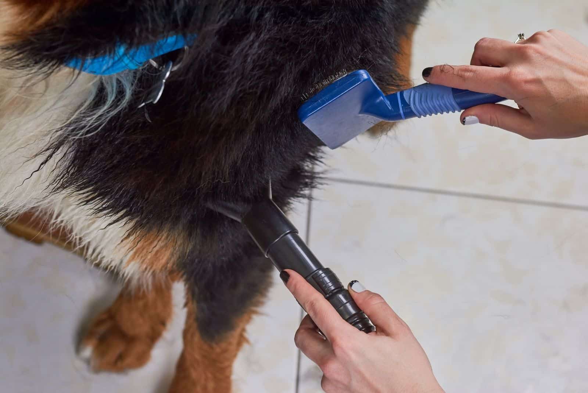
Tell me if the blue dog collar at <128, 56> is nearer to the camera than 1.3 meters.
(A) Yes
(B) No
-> A
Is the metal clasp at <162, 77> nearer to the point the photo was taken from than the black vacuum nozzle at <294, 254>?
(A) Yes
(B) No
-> A
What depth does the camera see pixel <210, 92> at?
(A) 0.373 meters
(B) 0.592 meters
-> B
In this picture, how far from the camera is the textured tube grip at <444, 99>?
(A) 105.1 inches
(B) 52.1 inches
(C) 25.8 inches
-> C
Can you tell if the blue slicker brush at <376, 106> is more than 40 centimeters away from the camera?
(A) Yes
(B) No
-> A
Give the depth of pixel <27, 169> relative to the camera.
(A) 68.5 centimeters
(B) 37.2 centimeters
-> A
